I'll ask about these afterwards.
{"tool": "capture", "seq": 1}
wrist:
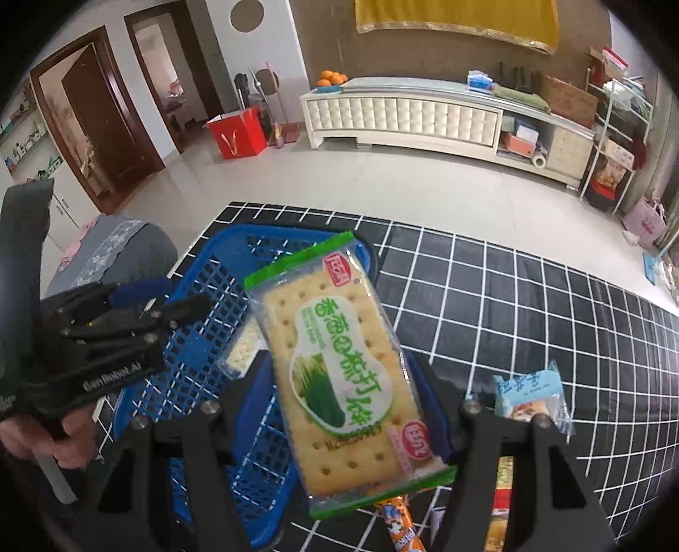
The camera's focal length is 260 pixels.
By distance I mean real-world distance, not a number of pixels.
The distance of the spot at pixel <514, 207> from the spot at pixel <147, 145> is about 126 inches.
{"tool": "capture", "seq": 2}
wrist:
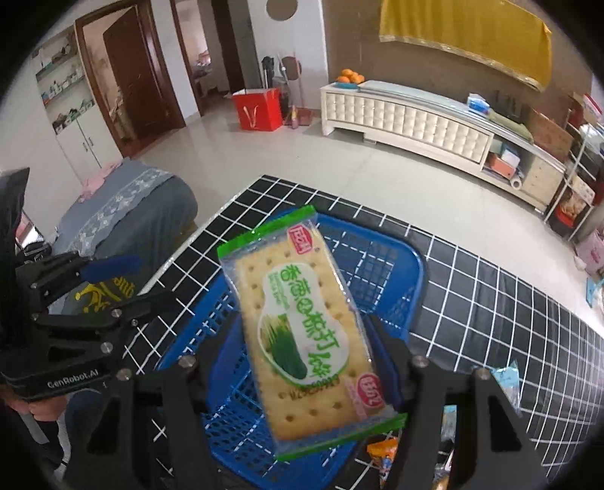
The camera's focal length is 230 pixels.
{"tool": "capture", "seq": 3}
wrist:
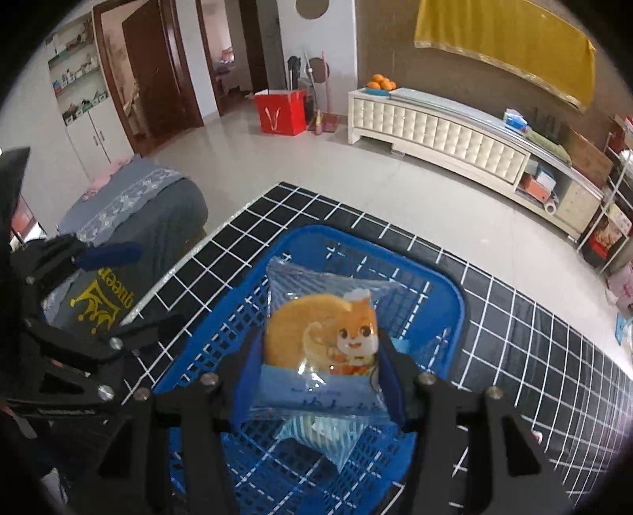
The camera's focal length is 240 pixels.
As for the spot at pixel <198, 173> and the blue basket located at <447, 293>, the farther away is the spot at pixel <198, 173>.
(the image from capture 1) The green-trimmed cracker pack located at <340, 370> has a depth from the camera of 4 inches.
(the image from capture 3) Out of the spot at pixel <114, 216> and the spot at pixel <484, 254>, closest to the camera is the spot at pixel <114, 216>.
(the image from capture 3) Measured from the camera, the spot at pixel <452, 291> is 7 inches away.
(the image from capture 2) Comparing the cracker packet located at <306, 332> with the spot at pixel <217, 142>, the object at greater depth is the spot at pixel <217, 142>.
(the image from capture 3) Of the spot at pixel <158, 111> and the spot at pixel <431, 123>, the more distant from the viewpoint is the spot at pixel <158, 111>.
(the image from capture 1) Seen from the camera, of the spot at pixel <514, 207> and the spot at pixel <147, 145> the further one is the spot at pixel <147, 145>.
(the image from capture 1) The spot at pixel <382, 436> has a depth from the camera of 3 inches.
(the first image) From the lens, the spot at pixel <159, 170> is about 84 inches away.
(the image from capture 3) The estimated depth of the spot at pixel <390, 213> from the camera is 43 inches.
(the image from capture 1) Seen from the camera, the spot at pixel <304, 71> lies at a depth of 53 inches.
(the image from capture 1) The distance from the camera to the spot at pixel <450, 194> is 43 inches.
